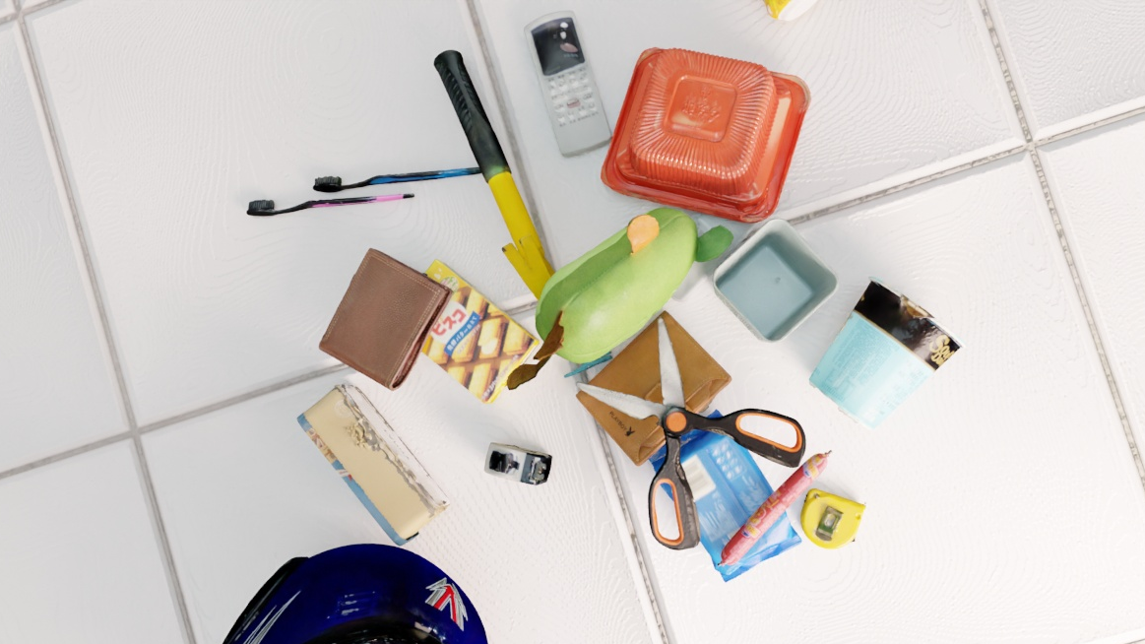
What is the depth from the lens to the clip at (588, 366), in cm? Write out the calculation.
Edges: (564, 375), (612, 354)
Real size across the view ≈ 5.5 cm
Apparent size = √((612 − 564)² + (375 − 354)²) = 52 px
Focal length ≈ 900 px
Distance = focal length × real size / apparent size = 900 × 5.5 / 52 = 95.2 cm
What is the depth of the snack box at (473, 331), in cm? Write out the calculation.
Edges: (424, 272), (528, 356)
Real size across the view ≈ 14.0 cm
Apparent size = √((528 − 424)² + (356 − 272)²) = 134 px
Distance = focal length × real size / apparent size = 900 × 14.0 / 134 = 94.0 cm
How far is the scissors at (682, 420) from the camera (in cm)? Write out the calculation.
Edges: (579, 384), (698, 539)
Real size across the view ≈ 18.7 cm
Apparent size = √((698 − 579)² + (539 − 384)²) = 195 px
Distance = focal length × real size / apparent size = 900 × 18.7 / 195 = 86.3 cm
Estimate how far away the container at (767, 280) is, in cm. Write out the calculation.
Edges: (736, 316), (810, 249)
Real size across the view ≈ 9.8 cm
Apparent size = √((810 − 736)² + (316 − 249)²) = 100 px
Distance = focal length × real size / apparent size = 900 × 9.8 / 100 = 88.2 cm
